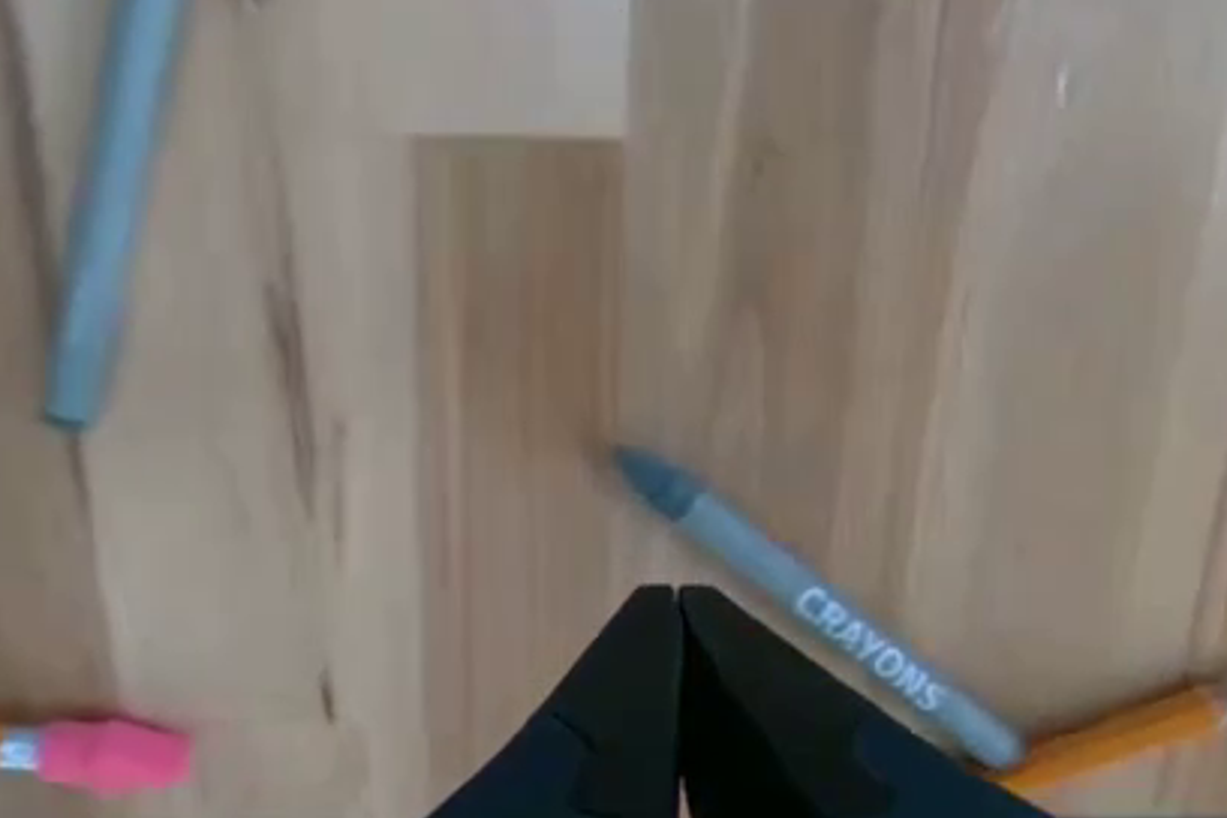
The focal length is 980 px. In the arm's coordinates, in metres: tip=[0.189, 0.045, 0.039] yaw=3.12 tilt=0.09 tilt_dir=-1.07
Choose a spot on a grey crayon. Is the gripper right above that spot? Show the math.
Grey crayon: at (666, 485)
Going straight down, the gripper lands at: (676, 491)
Offset right in the picture ≈ -0.001 m
Offset up in the picture ≈ 0.001 m
Picture right, in the arm's axes = (cos(yaw), sin(yaw)) = (cos(3.12), sin(3.12)) = (-1.000, 0.022)
Picture up, in the arm's axes = (-sin(yaw), cos(yaw)) = (-0.022, -1.000)
Move = offset right × picture right + offset up × picture up = -0.001 × (-1.000, 0.022) + 0.001 × (-0.022, -1.000) = (0.001, -0.001) m
Goal = tip + move = (0.189, 0.045) + (0.001, -0.001) = (0.190, 0.044) m
Distance to move = √(0.001² + (-0.001)²) = 0.001 m
Lined up (within 0.02 m)? 0.001 < 0.02, so yes
